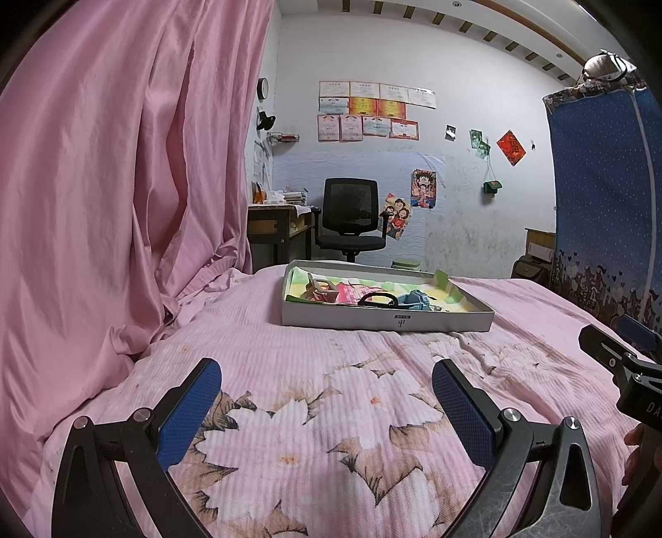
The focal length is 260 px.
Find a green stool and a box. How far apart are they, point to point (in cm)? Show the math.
Green stool: pixel (408, 262), depth ≈ 205.7 cm
Box: pixel (297, 314), depth ≈ 32.8 cm
Gap across the image ≈ 75.9 cm
Depth gap = 205.7 - 32.8 = 172.9 cm
Distance = sqrt(gap across the image^2 + depth gap^2) = sqrt(75.9^2 + 172.9^2) = 188.8 cm
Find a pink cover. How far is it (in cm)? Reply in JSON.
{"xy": [113, 241], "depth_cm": 35.6}
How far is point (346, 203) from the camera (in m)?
2.012
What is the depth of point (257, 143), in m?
1.639
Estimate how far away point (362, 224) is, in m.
2.045
